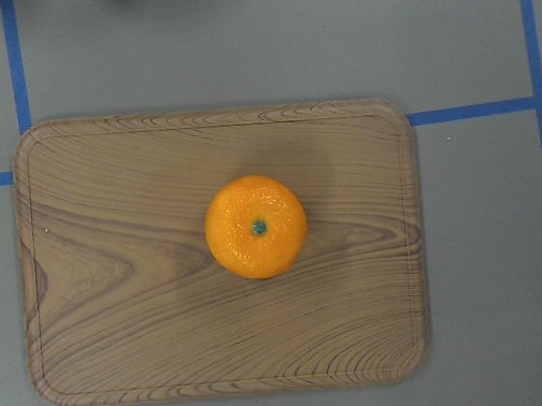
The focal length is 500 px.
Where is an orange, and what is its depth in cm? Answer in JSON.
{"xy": [255, 229], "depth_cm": 32.2}
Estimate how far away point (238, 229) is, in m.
0.323
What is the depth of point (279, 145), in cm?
37.6
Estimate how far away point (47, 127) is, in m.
0.374
